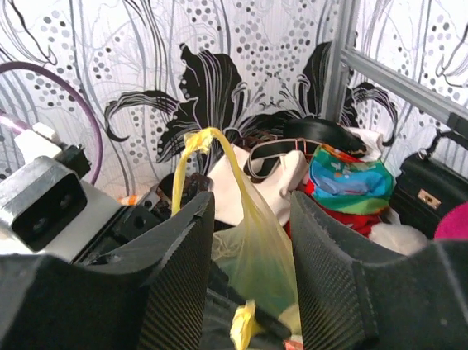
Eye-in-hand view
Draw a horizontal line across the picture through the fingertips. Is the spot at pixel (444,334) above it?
No.
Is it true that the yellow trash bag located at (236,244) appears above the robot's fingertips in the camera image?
No.
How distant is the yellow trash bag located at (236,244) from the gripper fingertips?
The straight-line distance between the gripper tips and the yellow trash bag located at (236,244) is 0.270 m.
